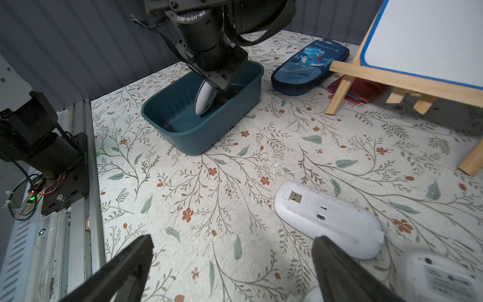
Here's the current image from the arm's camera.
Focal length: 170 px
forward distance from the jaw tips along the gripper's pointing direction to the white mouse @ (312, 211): 3 inches
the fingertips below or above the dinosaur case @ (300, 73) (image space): below
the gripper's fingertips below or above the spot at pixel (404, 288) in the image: above
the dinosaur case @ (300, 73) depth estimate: 14 inches
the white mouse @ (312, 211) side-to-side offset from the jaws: 4 inches right
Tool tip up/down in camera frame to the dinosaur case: up
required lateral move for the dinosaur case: right
